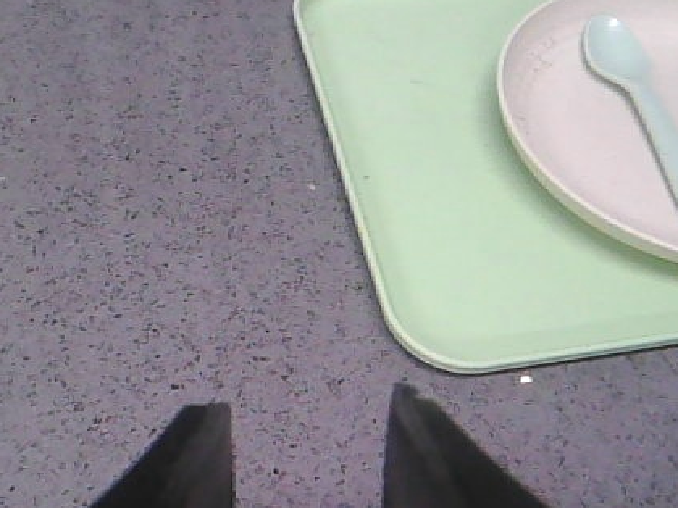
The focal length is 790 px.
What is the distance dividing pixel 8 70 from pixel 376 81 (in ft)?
0.642

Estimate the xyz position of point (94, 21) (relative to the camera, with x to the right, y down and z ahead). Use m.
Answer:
(-0.138, -0.131, 0.445)

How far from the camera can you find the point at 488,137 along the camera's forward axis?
417 mm

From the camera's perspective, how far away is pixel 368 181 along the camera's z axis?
0.390 meters

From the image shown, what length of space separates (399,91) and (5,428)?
0.854 ft

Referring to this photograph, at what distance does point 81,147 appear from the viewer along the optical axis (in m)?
0.388

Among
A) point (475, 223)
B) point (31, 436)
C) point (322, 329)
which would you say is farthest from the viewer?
point (475, 223)

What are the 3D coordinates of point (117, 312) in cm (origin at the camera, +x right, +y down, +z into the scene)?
(-9.4, 2.5, 33.3)

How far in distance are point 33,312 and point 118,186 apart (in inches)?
3.03

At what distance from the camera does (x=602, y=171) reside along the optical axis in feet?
1.328

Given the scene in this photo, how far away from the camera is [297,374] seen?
0.324m

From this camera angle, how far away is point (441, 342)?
0.337 metres

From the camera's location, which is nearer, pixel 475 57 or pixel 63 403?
pixel 63 403

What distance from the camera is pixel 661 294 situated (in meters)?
0.365

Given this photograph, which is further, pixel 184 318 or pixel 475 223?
pixel 475 223

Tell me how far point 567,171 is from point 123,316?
22.7 centimetres

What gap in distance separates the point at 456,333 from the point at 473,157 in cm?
10.8

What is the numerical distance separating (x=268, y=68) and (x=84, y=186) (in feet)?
0.410

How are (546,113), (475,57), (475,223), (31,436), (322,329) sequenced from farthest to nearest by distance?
(475,57) > (546,113) > (475,223) > (322,329) > (31,436)

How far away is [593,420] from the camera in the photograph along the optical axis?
32.6cm

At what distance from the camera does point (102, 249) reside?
1.154ft

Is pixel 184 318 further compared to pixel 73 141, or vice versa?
pixel 73 141

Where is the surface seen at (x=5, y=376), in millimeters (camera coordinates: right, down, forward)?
(-132, 49, 310)
